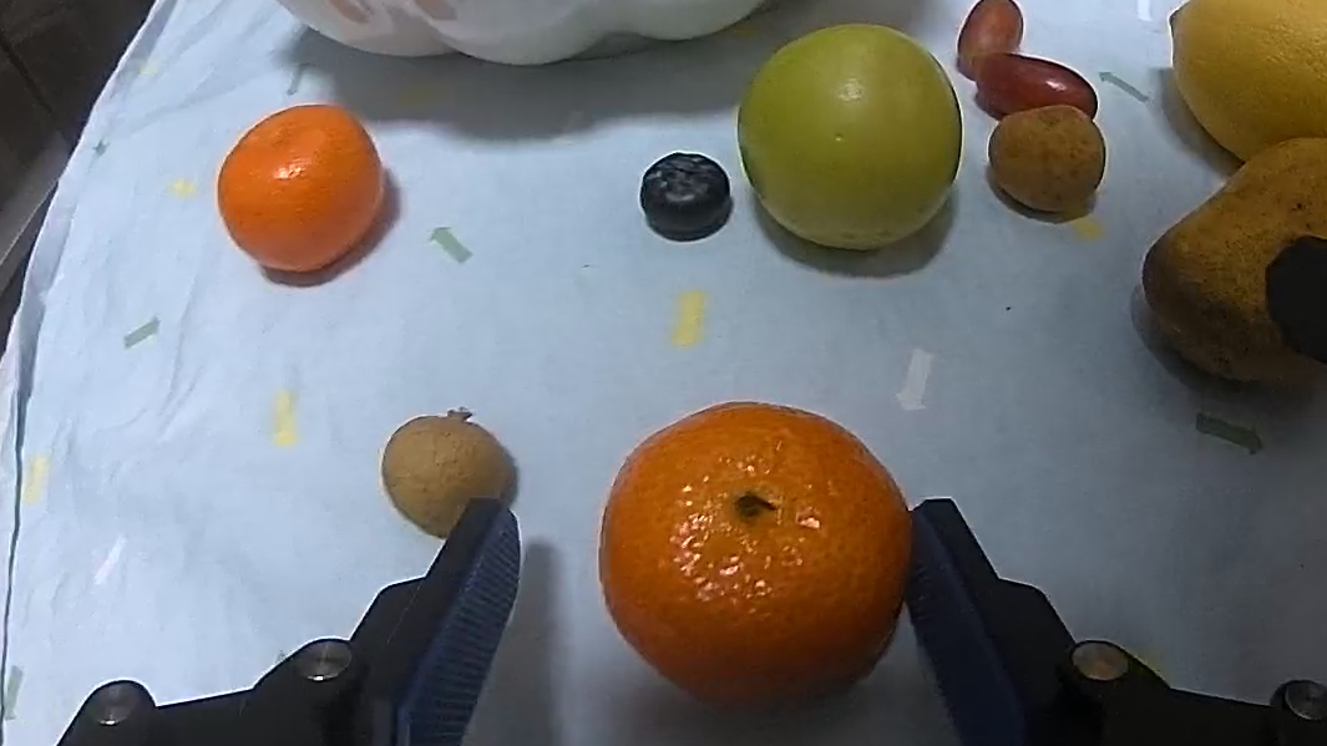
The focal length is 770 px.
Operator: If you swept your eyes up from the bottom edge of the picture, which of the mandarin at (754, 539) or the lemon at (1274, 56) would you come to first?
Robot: The mandarin
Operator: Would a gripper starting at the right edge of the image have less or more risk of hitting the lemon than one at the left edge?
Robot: More
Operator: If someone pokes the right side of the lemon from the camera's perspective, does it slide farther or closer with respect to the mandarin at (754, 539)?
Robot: Closer
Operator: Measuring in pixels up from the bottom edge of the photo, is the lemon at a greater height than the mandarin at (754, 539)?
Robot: Yes
